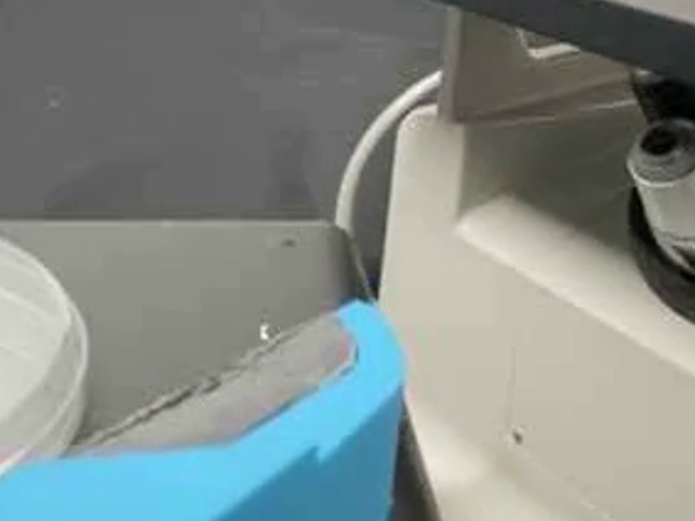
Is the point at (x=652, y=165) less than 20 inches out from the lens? yep
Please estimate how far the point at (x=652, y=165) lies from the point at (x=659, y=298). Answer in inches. 2.3 inches or so.
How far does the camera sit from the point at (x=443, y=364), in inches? I'd estimate 14.8 inches.
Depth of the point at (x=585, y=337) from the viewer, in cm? Close to 31.4 centimeters.
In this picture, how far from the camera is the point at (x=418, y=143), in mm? 369 millimeters, roughly.
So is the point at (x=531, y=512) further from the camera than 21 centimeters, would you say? yep
